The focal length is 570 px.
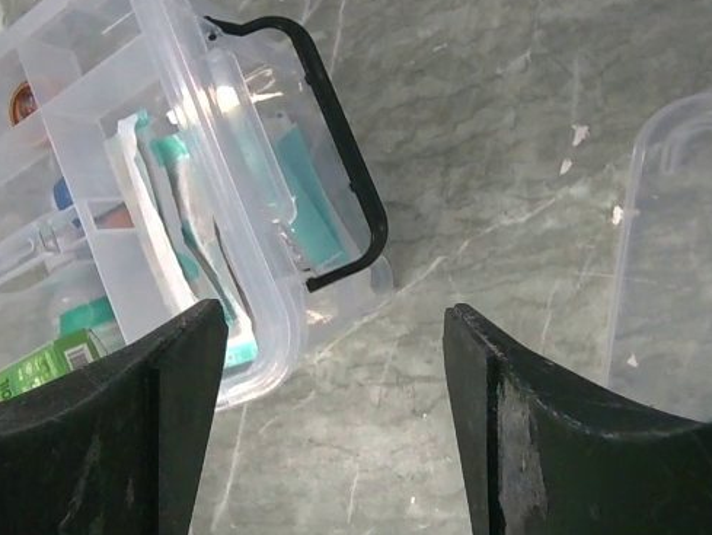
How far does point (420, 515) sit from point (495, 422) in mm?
244

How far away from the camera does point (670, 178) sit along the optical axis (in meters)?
0.25

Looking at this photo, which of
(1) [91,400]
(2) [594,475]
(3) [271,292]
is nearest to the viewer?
(2) [594,475]

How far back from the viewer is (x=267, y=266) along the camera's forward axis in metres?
0.18

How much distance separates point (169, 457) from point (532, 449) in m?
0.07

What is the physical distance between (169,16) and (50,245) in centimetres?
10.1

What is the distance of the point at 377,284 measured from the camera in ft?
0.98

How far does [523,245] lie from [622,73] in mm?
88

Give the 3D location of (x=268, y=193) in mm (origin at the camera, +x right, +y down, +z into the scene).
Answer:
(-29, -25, 190)

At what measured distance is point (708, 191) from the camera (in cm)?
24.4

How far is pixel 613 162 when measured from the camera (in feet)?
0.84

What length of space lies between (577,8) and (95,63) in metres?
0.21

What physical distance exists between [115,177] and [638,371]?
238 mm

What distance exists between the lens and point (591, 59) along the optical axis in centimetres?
25.4

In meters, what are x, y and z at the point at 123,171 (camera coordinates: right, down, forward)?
(-0.083, -0.034, 0.202)

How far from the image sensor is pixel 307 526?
0.34 meters

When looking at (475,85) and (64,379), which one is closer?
(64,379)

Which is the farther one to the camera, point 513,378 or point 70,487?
point 513,378

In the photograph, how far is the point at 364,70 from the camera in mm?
291

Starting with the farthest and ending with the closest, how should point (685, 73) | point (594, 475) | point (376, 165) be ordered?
point (376, 165) → point (685, 73) → point (594, 475)

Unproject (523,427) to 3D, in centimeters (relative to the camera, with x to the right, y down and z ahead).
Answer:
(2.2, 2.1, 7.7)

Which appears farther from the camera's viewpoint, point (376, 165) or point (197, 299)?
point (376, 165)

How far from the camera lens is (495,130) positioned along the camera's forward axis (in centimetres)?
27.2
